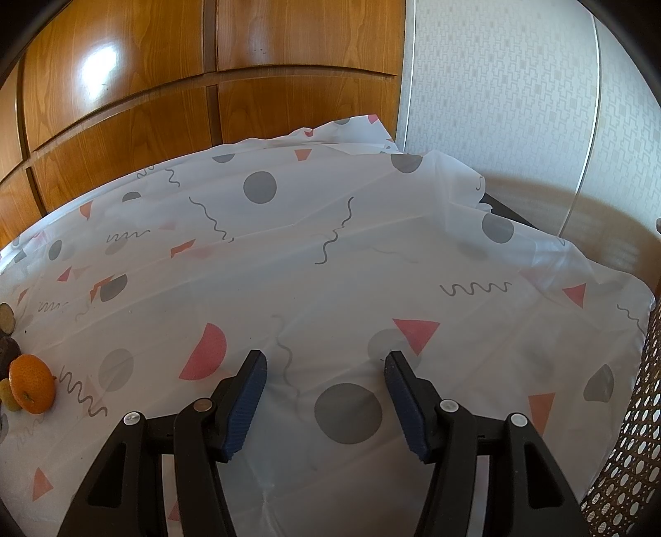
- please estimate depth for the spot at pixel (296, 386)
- The depth is 4.5 inches.
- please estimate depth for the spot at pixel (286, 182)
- The depth is 8.3 inches.
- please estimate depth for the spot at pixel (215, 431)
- The depth is 2.6 inches.
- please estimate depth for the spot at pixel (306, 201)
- The depth is 8.6 inches.
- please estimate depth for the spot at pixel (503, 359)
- The depth is 4.7 inches.
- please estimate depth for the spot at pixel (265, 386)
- The depth is 4.4 inches.
